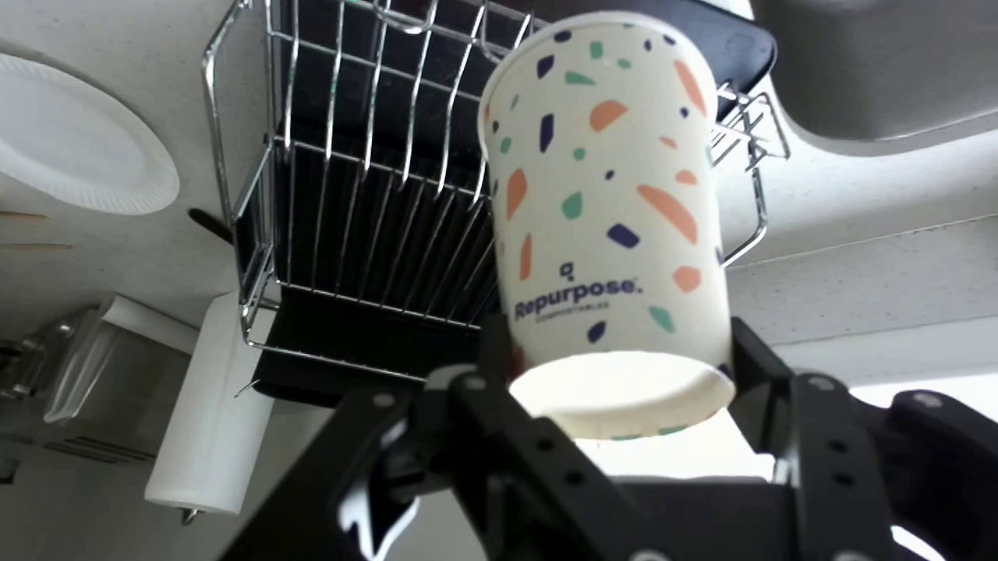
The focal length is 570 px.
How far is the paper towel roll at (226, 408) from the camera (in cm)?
75.8
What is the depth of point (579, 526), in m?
0.07
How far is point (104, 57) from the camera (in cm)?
49.0
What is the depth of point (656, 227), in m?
0.14
